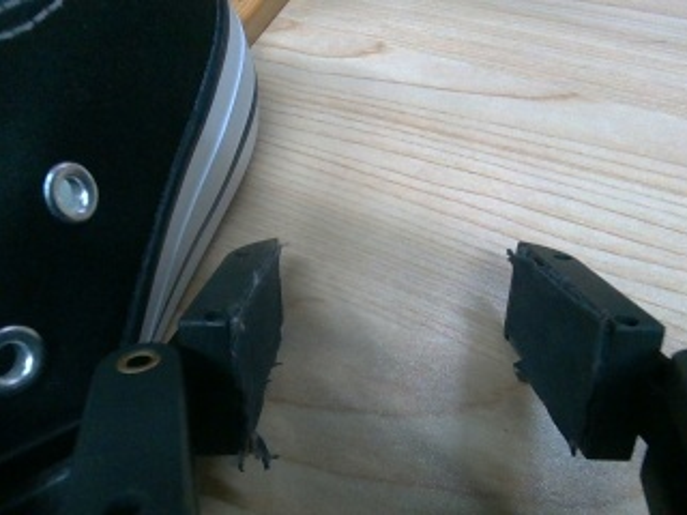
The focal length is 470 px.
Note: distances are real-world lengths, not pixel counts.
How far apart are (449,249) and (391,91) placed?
0.060 meters

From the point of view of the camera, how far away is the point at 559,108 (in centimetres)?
14.5

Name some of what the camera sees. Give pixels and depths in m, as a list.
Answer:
- sneaker (46, 181): 0.069 m

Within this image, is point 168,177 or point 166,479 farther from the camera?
point 168,177

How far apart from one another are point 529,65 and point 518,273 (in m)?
0.099

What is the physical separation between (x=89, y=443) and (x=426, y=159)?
0.110 m

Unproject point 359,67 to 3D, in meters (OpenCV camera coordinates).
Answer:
(0.005, -0.063, 0.155)

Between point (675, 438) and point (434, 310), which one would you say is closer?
point (675, 438)

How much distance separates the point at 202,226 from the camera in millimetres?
96

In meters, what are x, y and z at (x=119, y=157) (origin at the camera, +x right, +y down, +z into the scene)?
(-0.038, -0.017, 0.079)

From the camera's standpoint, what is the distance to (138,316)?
86 mm

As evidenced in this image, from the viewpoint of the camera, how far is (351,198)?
128 mm

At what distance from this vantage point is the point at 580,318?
69 millimetres

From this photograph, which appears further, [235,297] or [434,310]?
[434,310]

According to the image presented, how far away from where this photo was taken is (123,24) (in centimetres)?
7.6

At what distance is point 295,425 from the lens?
0.324 feet

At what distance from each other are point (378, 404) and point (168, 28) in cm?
8.5

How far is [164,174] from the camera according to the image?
0.283ft
